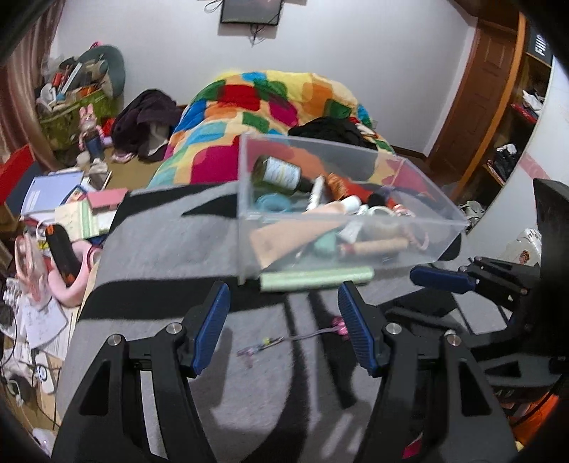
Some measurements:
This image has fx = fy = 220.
camera-to-spot at pixel (147, 159) distance (inches) ... 28.4
sensor-to-spot at pixel (469, 186) distance (inches) ... 44.0
closer to viewer the spot at pixel (259, 209) vs the spot at pixel (431, 152) ... spot at pixel (259, 209)
the spot at pixel (154, 219) camera range (inches) ... 8.4
the spot at pixel (286, 403) camera depth (inches) ... 4.4
the spot at pixel (175, 155) range from camera (inches) ... 19.5
line length the spot at pixel (259, 209) to the spot at pixel (431, 152) (inches) ... 102.4
